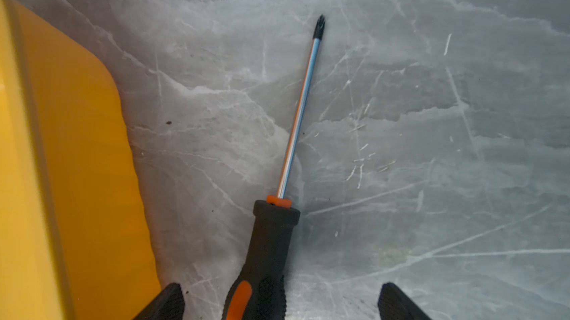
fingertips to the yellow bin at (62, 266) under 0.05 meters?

no

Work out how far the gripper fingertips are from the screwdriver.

around 0.017 meters

